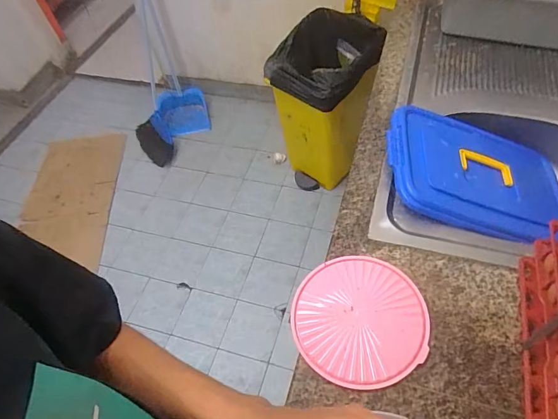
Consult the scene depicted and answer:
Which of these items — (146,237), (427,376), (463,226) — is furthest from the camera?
(146,237)

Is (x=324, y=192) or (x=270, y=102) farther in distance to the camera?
(x=270, y=102)

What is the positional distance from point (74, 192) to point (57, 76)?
0.826 meters

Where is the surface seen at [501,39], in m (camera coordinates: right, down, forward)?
(0.588, -0.448, 1.022)

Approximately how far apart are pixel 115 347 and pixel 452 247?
560 millimetres

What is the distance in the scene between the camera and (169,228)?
1.815 meters

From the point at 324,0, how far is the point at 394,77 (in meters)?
0.725

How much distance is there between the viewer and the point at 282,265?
5.413 feet

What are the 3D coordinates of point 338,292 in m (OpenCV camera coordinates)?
(0.098, 0.137, 0.648)

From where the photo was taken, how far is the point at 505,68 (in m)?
0.990

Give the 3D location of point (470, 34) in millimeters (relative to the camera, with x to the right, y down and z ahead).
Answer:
(518, -473, 1051)

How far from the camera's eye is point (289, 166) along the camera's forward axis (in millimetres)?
1918

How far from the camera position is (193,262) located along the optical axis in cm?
168.3

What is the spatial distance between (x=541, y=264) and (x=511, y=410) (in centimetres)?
20.6

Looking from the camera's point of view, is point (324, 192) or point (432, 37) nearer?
point (432, 37)

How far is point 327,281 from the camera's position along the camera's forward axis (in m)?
0.660

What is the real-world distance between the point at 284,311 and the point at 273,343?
5.17 inches

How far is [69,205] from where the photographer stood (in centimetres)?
187.4

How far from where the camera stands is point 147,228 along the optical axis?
1.828m

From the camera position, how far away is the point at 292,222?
5.854ft

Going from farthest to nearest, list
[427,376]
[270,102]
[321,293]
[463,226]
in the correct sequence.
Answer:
[270,102]
[463,226]
[321,293]
[427,376]

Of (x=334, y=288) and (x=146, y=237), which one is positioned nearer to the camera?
(x=334, y=288)

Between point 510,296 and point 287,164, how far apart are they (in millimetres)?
1417
